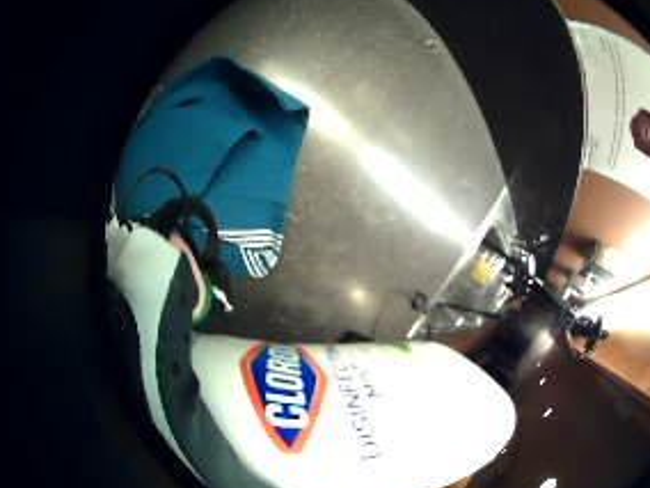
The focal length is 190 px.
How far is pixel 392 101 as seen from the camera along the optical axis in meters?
0.192

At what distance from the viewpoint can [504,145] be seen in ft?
0.707

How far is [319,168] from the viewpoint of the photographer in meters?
0.220

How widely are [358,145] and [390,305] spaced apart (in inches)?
12.03

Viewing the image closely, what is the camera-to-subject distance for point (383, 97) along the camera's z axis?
18.8 cm

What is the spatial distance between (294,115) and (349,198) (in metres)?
0.125

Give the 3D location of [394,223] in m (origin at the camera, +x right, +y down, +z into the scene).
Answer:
(0.106, -0.032, 0.275)

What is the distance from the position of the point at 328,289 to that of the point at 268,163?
202 mm

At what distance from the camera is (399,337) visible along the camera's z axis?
0.437 meters

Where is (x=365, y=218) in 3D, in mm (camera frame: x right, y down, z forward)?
(56, -36, 262)

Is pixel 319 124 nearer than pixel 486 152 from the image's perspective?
Yes

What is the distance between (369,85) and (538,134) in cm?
30.0

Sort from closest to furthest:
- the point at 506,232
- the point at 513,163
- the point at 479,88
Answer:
the point at 479,88
the point at 513,163
the point at 506,232

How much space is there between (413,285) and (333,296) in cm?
17.0

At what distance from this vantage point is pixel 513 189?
28.6cm

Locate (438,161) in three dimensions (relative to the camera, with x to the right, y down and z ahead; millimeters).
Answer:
(170, -136, 240)

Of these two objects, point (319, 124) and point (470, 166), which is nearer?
point (319, 124)

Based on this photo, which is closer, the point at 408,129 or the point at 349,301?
the point at 408,129

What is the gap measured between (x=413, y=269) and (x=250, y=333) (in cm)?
32.7

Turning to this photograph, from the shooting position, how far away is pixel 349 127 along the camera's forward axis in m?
0.202

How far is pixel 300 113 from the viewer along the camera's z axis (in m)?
0.174

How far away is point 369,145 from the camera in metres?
0.217

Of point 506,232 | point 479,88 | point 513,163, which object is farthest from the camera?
point 506,232
